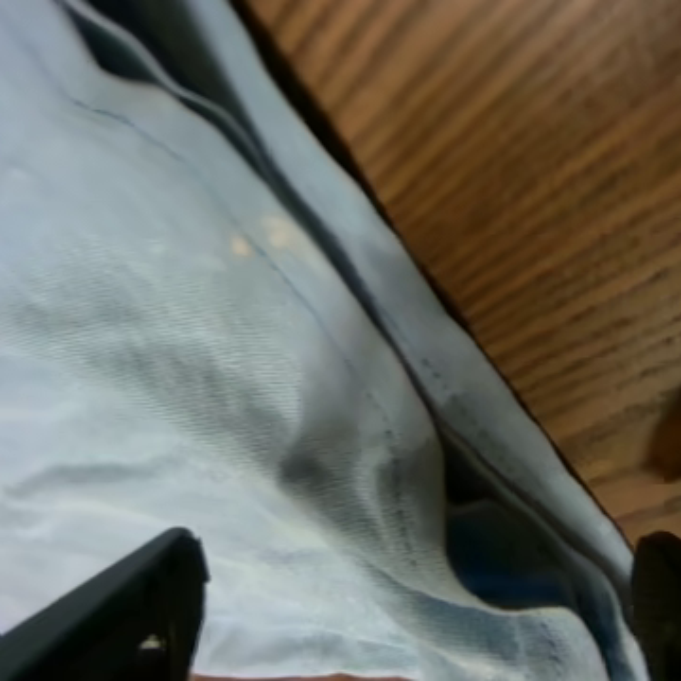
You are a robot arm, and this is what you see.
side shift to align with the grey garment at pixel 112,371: 6.1 centimetres to the left
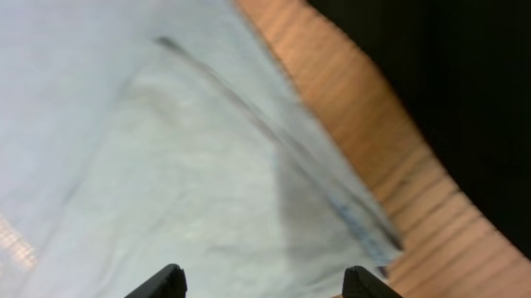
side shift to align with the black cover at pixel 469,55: 9.1 centimetres to the right
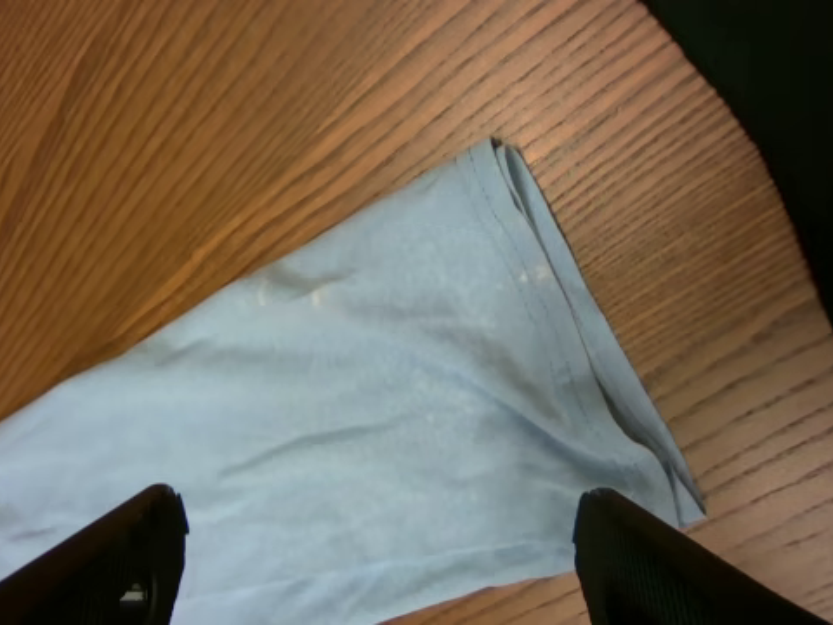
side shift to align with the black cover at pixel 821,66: 14.1 centimetres to the right
